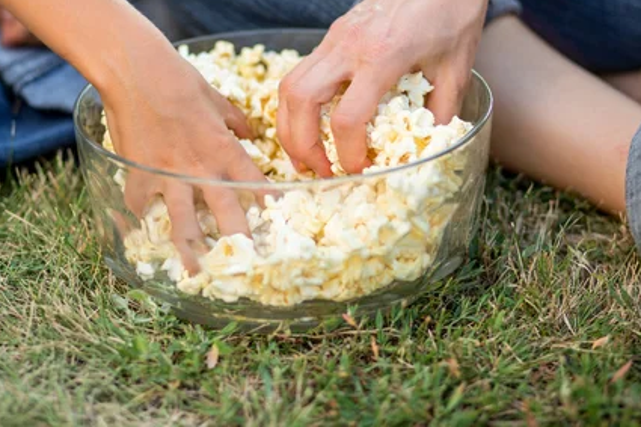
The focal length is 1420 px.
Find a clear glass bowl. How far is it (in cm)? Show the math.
Location: (300, 316)
Endpoints: (92, 207), (478, 207)
Size in the image = 478 − 92 = 386 px
Real size ≈ 23.5 cm
Distance = focal length × real size ÷ size in the image = 1420 × 23.5 ÷ 386 = 86.5 cm
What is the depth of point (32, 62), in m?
1.09
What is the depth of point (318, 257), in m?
0.81
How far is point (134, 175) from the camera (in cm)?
83.4
